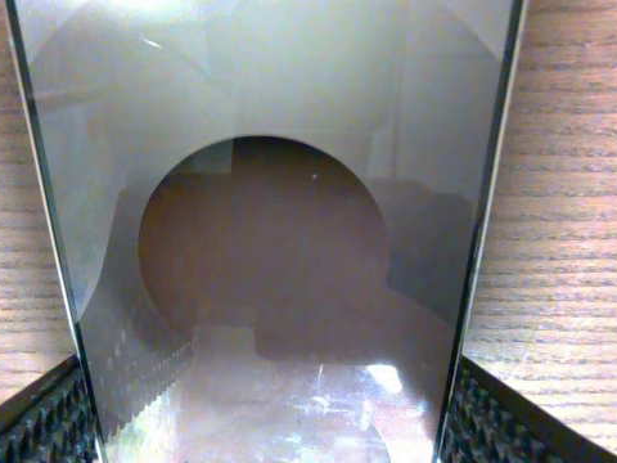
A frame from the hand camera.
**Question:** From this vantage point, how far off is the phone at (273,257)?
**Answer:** around 80 mm

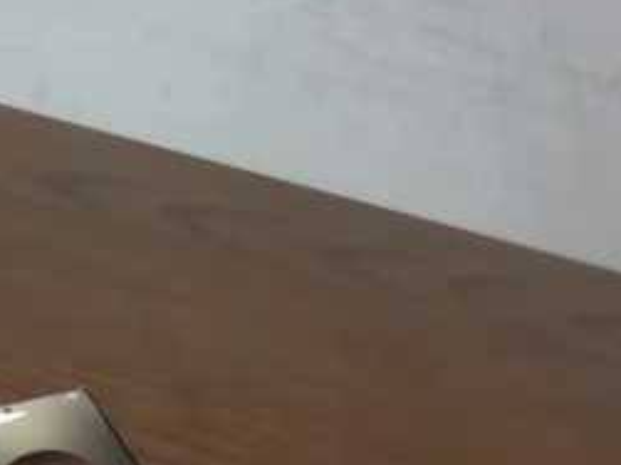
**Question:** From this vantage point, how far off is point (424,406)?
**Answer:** around 446 mm

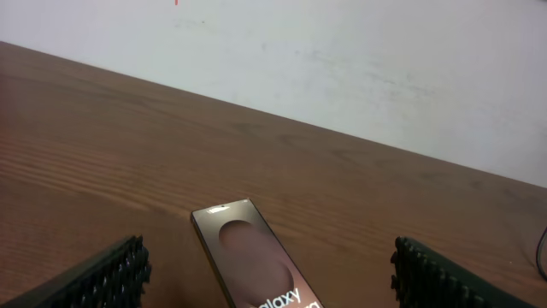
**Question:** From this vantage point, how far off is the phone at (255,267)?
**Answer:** around 272 mm

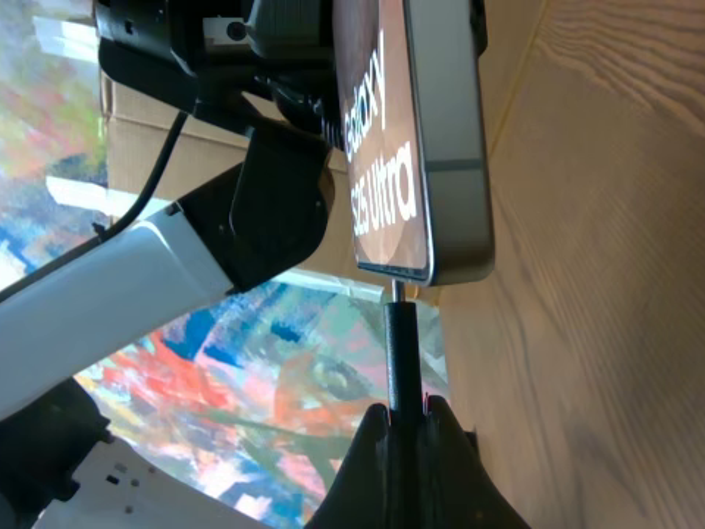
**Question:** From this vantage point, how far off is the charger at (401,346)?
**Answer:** around 89 mm

